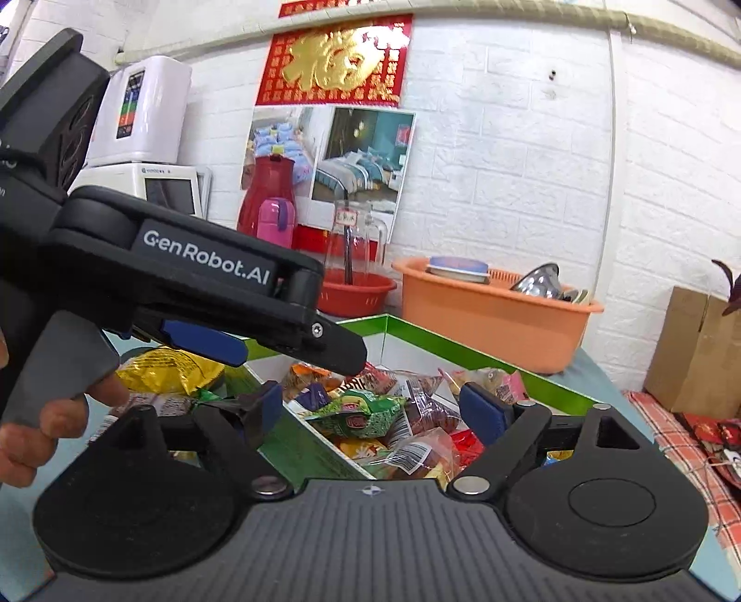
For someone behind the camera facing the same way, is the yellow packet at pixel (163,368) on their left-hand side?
yes
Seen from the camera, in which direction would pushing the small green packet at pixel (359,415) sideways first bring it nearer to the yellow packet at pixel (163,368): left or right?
left
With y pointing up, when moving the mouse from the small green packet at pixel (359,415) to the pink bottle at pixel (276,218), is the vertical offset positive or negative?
positive
